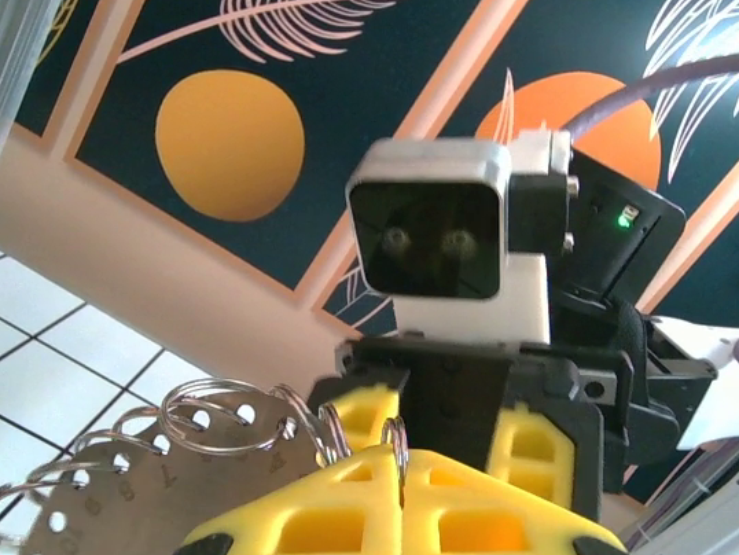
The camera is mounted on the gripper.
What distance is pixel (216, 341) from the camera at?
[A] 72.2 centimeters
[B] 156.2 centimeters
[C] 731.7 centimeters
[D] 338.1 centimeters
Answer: A
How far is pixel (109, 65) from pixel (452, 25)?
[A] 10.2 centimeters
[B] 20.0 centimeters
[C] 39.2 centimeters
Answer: C
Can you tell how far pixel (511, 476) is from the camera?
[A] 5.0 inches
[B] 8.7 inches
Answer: A
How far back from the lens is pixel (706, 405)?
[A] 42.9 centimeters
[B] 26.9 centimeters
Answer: B
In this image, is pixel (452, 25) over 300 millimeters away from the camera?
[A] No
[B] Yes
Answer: B
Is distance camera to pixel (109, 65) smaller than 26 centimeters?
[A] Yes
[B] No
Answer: B
